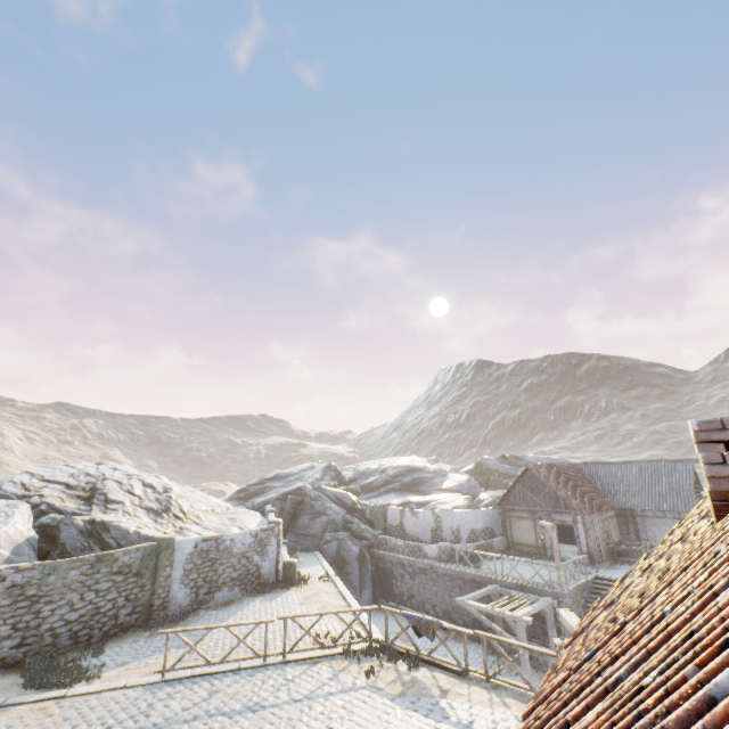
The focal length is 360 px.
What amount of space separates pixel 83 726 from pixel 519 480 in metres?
24.5

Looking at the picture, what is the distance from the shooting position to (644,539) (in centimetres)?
2408

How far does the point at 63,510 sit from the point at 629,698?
24336mm

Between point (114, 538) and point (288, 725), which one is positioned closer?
point (288, 725)

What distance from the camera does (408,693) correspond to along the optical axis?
32.5 ft

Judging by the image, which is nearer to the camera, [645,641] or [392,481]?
[645,641]

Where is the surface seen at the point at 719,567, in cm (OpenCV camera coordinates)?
(285, 163, 293)

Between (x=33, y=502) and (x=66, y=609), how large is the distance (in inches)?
336

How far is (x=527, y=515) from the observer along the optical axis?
2514 cm

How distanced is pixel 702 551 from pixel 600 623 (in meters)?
2.06

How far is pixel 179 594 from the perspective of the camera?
15695 millimetres

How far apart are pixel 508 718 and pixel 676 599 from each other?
880cm

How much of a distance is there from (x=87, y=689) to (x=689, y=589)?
14.7 metres

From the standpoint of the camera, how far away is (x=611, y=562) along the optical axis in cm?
2233

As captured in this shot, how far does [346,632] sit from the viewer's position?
536 inches

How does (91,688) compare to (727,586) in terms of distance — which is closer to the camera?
(727,586)

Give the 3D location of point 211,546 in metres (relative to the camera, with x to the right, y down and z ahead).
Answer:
(-7.20, 8.54, 17.12)

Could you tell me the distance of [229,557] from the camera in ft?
58.0

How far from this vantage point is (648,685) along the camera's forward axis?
2227 mm

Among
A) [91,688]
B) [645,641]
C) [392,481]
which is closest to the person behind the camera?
[645,641]

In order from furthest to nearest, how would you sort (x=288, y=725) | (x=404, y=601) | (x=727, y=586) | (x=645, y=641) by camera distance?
(x=404, y=601) > (x=288, y=725) > (x=645, y=641) > (x=727, y=586)

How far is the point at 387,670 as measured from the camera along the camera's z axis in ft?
36.2

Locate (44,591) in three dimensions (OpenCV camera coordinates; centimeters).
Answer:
(-1098, 781, 1253)
